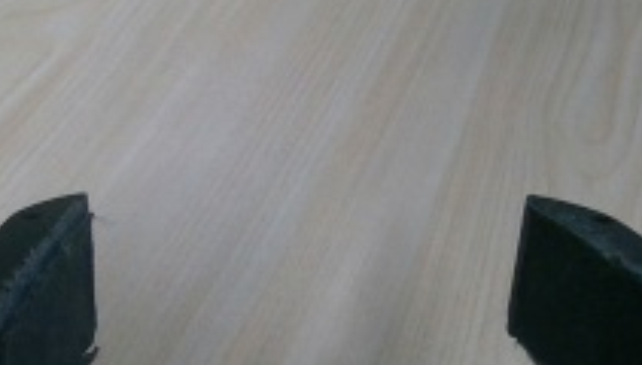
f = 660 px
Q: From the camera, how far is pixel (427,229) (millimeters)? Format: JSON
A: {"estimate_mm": 170}
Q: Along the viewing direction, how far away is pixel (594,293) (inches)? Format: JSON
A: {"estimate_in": 3}
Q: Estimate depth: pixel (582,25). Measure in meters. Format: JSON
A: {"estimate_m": 0.23}
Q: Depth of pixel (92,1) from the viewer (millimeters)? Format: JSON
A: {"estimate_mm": 212}
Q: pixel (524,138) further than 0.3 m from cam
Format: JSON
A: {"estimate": false}
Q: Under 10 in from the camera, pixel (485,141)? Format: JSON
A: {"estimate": true}
